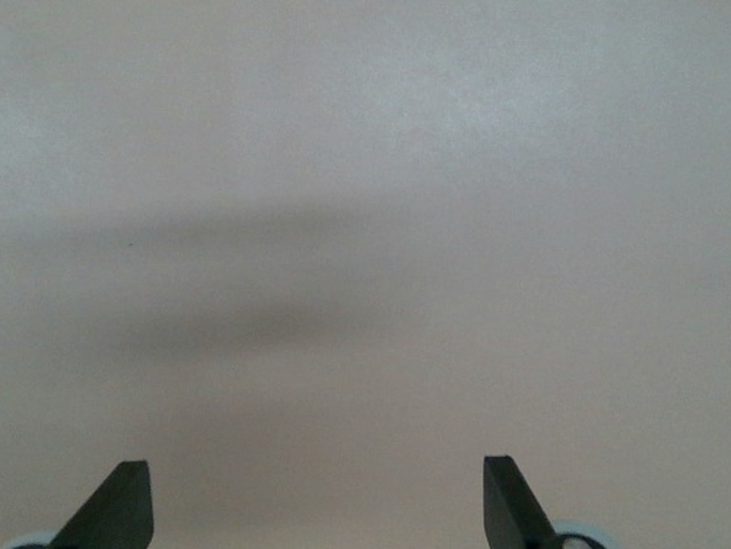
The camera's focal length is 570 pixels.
Depth reading at the surface at (708, 338)? Round it.
~55cm
What's the depth to the surface at (67, 390)? Round it.
~58cm
need distance the surface at (267, 265) to the surface at (197, 305)
Round it.
~8cm
how far apart the surface at (266, 326) and the surface at (708, 338)
Round it.
~43cm
Quick one: depth of the surface at (197, 305)? Round it.
~56cm
From the camera, how far is the surface at (222, 447)? Round it.
~59cm
